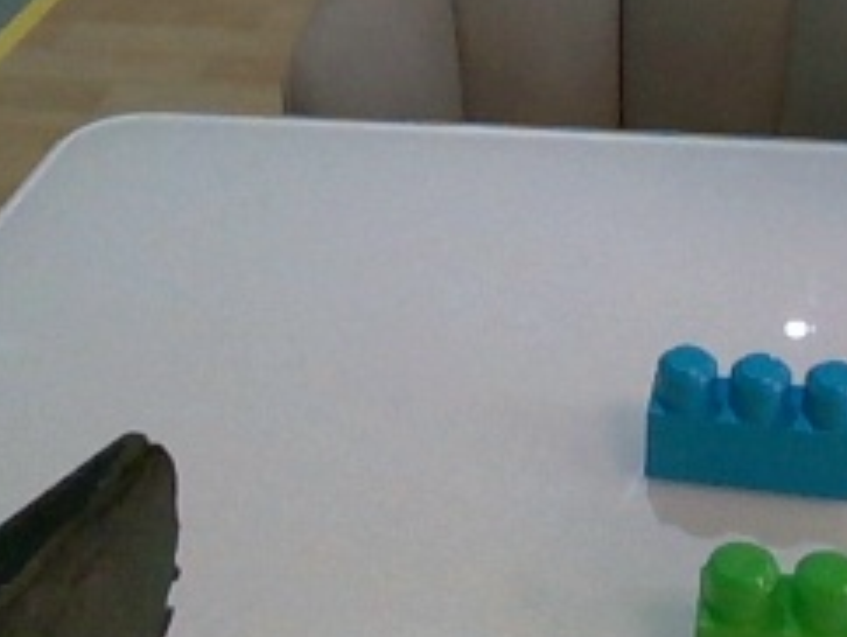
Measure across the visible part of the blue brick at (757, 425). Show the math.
Physical size ≈ 6.0 cm
Endpoints: (751, 487), (764, 355)
Apparent size = sqrt((764 - 751)^2 + (487 - 355)^2) = 133 px
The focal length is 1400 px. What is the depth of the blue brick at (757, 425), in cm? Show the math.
Distance = focal length * physical size / apparent size = 1400 * 6.0 / 133 = 63.2 cm
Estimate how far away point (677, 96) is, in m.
1.034
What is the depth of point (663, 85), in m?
1.033
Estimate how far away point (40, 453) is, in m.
0.645
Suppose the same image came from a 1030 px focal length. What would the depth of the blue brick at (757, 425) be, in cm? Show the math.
Distance = focal length * physical size / apparent size = 1030 * 6.0 / 133 = 46.5 cm
